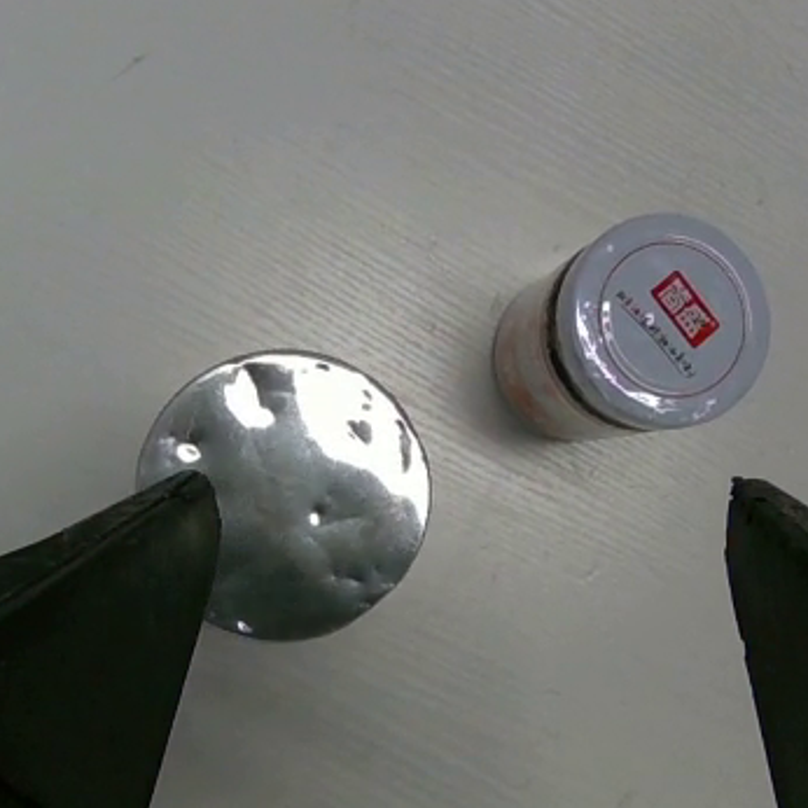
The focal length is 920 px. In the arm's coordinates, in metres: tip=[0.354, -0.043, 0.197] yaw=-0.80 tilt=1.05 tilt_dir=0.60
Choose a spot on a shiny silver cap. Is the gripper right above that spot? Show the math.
Shiny silver cap: pixel (309, 451)
Spot straight below the gripper: (425, 499)
Gap right in the picture ≈ -0.023 m
Gap up in the picture ≈ 0.009 m
Picture right, in the arm's axes = (cos(yaw), sin(yaw)) = (cos(-0.80), sin(-0.80)) = (0.697, -0.717)
Picture up, in the arm's axes = (-sin(yaw), cos(yaw)) = (0.717, 0.697)
Move = gap right × picture right + gap up × picture up = -0.023 × (0.697, -0.717) + 0.009 × (0.717, 0.697) = (-0.010, 0.023) m
Goal = tip + move = (0.354, -0.043) + (-0.010, 0.023) = (0.344, -0.020) m
Length of the move = √((-0.010)² + 0.023²) = 0.025 m
Lined up (within 0.02 m)? 0.025 ≥ 0.02, so no
